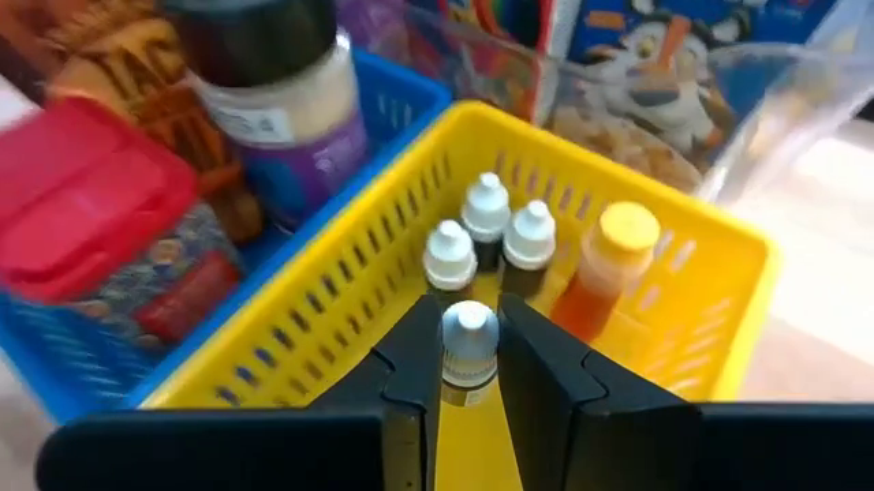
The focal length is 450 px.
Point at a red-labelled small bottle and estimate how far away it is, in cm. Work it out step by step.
Position in the image: (620, 239)
Endpoints: (581, 252), (627, 285)
Apparent size = √((627 − 581)² + (285 − 252)²) = 57 px
True size ≈ 1.6 cm
Depth = focal length × true size ÷ apparent size = 450 × 1.6 ÷ 57 = 12.6 cm
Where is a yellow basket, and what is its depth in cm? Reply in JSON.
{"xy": [680, 333], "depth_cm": 14.3}
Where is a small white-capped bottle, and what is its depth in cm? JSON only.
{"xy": [486, 205], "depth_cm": 15.3}
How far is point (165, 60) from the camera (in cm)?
14.6
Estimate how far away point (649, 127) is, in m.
0.185
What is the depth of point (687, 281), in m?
0.143
